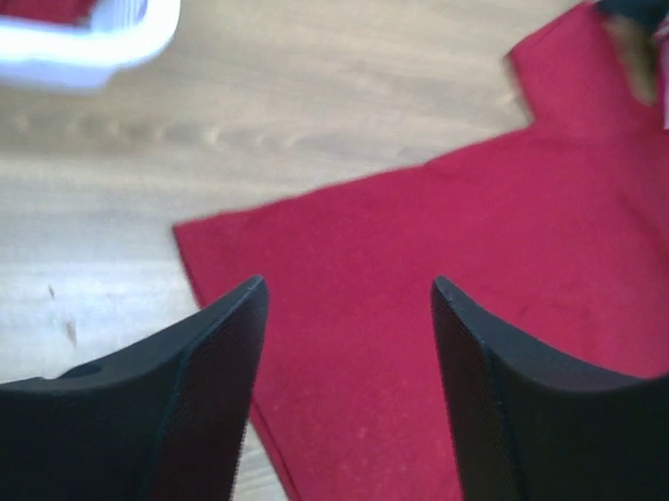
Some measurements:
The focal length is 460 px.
Robot, is the red cloth at x=577, y=223 under 30 cm from your finger tips? no
